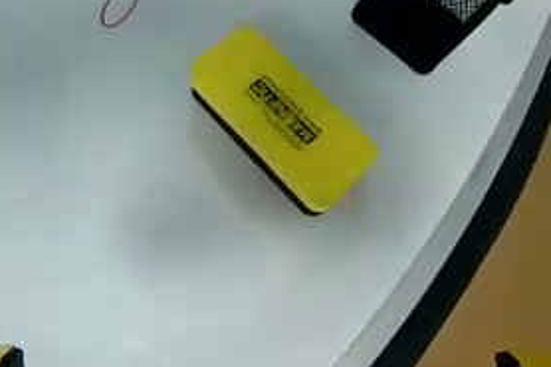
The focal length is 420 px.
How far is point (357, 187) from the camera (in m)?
0.248
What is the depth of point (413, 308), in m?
0.233
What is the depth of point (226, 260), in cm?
22.6
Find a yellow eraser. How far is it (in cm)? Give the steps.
Location: (252, 88)
Endpoints: (210, 47), (350, 187)
Size in pixels = √((350 − 210)² + (187 − 47)²) = 198 px
True size ≈ 11.0 cm
Depth = focal length × true size ÷ size in pixels = 420 × 11.0 ÷ 198 = 23.3 cm
